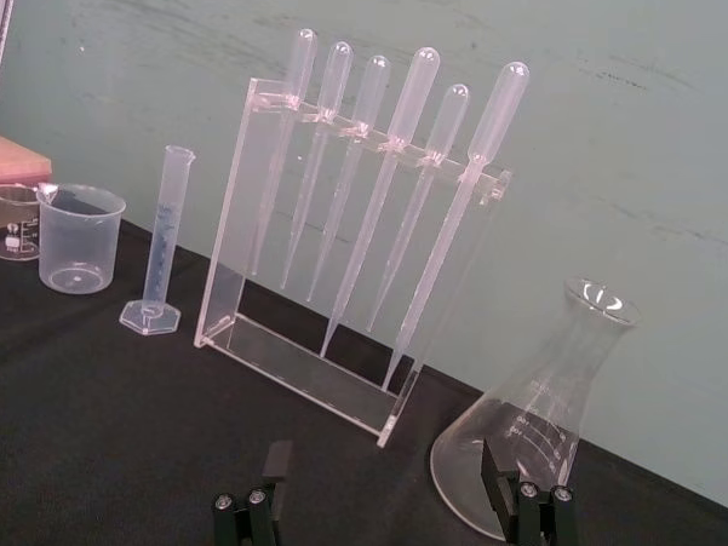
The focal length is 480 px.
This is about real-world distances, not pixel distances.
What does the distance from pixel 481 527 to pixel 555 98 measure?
46.9 centimetres

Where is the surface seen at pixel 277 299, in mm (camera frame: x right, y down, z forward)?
(-80, 25, 443)

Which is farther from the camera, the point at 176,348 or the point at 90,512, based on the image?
the point at 176,348

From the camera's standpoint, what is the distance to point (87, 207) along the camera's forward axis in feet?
1.209

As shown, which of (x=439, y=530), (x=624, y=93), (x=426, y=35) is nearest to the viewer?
(x=439, y=530)

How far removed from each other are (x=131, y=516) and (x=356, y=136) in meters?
0.229

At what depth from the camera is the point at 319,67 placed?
25.27 inches

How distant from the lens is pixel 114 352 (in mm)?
315

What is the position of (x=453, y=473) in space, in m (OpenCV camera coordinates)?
(0.055, 0.124, 0.289)

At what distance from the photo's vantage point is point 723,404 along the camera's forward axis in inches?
23.59

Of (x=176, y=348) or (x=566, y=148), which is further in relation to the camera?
(x=566, y=148)

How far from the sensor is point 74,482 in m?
0.229

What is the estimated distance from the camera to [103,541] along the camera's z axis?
0.686ft

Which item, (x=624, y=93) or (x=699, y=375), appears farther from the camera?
(x=699, y=375)

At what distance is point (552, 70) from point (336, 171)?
29.8 cm

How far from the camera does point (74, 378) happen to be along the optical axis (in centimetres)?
28.5

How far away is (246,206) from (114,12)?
23.92 inches

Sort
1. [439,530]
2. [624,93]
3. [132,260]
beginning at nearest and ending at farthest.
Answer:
1. [439,530]
2. [132,260]
3. [624,93]

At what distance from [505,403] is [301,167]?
50.8 cm

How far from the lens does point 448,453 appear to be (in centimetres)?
29.7

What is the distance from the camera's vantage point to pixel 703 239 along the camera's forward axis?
545 millimetres

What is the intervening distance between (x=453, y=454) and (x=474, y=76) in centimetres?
45.6

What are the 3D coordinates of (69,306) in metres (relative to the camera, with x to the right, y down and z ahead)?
(-0.214, 0.025, 0.342)
